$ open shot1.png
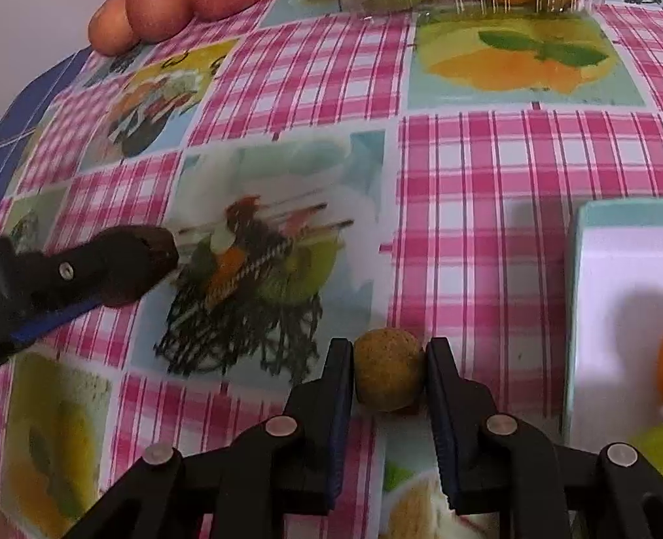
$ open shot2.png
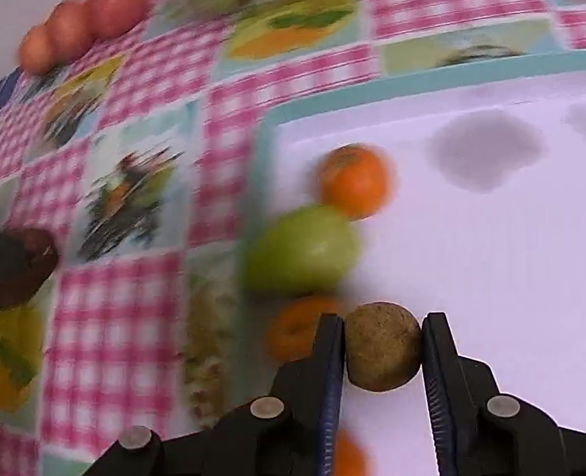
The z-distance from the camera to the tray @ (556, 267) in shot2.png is 16.3 centimeters.
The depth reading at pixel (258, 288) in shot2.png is 18.9 centimeters.
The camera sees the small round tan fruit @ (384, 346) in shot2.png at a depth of 11.2 centimeters.
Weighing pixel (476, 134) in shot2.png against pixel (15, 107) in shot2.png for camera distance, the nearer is pixel (476, 134) in shot2.png.
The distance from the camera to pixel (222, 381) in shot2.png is 20.9 centimeters.
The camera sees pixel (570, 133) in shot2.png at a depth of 18.4 centimeters.
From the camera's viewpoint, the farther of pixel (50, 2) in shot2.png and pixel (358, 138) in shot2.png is pixel (50, 2) in shot2.png.
